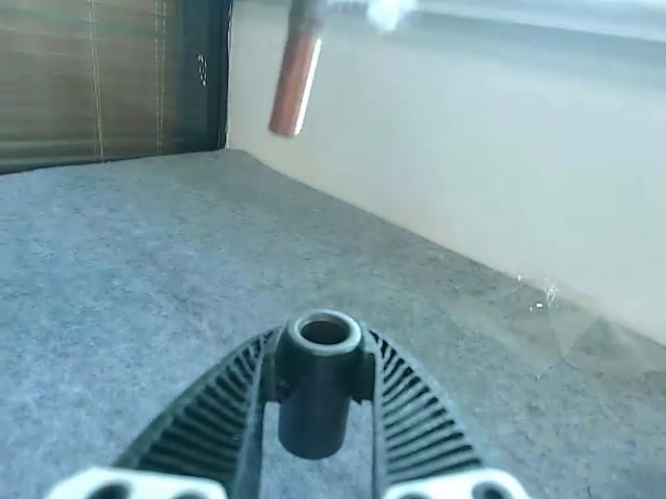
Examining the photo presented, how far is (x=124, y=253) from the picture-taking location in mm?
445

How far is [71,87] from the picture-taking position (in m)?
0.603

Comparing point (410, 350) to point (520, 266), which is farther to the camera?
point (520, 266)

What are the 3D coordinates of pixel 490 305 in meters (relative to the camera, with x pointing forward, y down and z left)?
(0.445, 0.052, -0.137)

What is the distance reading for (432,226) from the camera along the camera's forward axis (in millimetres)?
568

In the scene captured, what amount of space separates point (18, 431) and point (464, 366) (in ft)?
0.943

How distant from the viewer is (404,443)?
0.267 ft

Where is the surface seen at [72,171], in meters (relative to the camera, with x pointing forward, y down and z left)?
(0.607, -0.102, 0.352)

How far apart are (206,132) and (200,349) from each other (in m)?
0.525

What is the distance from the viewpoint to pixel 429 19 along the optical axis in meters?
0.508

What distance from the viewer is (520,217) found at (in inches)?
19.32

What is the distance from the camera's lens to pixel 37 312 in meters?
0.347

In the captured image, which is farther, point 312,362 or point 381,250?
point 381,250

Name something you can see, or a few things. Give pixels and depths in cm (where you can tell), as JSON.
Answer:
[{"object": "bolt", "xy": [293, 84]}, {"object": "sleeve", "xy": [317, 390], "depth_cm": 11.0}]

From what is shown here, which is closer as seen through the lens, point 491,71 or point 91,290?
point 91,290

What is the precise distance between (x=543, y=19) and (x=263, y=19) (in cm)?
41.5

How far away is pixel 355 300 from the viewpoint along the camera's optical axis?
1.383 feet

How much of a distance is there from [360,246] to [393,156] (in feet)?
0.434
